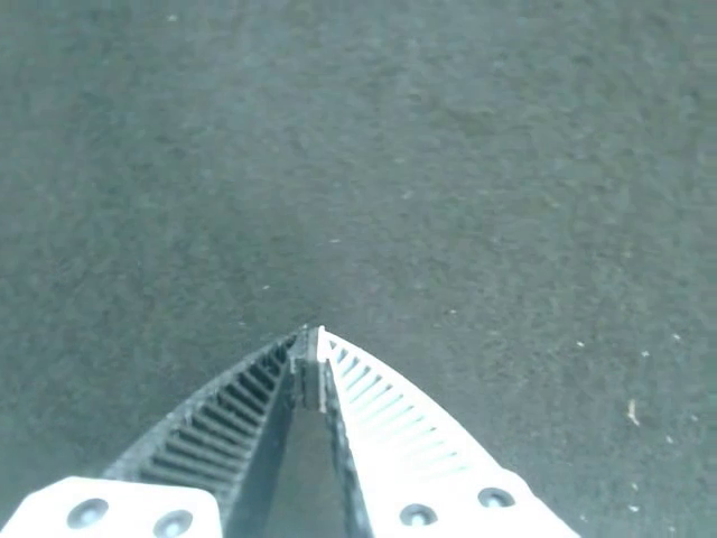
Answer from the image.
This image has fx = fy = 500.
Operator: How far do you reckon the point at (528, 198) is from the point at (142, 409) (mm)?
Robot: 134 mm
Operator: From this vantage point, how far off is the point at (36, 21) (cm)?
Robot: 15.9 cm
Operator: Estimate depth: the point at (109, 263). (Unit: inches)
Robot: 6.2 in
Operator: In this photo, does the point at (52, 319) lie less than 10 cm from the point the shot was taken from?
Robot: no
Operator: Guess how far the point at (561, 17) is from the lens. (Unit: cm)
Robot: 14.9 cm
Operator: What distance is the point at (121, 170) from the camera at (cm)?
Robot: 15.6 cm
